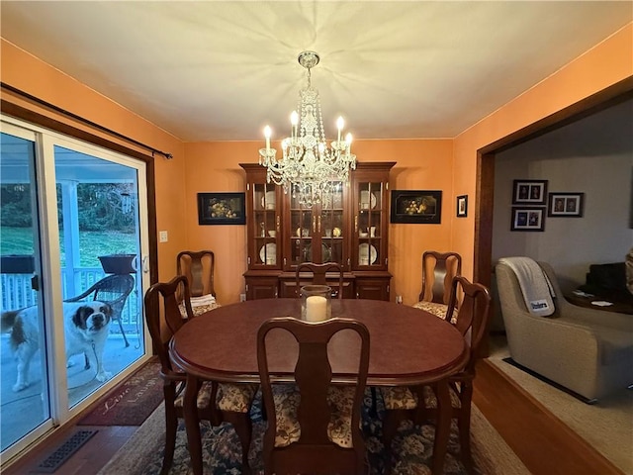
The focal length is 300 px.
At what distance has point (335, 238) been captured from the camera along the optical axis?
3471 millimetres

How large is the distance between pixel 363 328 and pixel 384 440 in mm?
1034

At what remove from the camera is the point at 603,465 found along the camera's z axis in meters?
1.71

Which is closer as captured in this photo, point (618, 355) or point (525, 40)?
point (525, 40)

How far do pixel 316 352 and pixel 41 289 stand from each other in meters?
2.00

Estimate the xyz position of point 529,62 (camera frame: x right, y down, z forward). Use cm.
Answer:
(132, -108, 184)

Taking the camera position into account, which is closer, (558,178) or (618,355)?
(618,355)

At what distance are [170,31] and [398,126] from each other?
2242 mm

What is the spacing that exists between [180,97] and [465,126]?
273 cm

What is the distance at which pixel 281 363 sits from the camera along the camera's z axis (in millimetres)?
1352

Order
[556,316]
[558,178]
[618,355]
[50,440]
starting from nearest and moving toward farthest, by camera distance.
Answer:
[50,440] → [618,355] → [556,316] → [558,178]

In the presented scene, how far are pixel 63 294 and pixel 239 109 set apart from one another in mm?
1970

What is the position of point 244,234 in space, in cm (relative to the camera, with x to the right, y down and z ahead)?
(-90, -4, 372)

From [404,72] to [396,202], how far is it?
5.97 feet

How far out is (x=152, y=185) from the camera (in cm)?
299

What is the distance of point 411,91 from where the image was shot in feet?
7.42

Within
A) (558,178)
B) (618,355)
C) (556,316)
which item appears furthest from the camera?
(558,178)

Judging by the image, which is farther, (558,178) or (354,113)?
(558,178)

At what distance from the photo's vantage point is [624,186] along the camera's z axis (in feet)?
11.8

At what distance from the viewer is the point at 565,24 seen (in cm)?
147

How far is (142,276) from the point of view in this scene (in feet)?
9.70

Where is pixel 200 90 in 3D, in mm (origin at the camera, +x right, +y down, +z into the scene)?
(-880, -1112, 2244)

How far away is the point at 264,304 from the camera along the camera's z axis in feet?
7.39
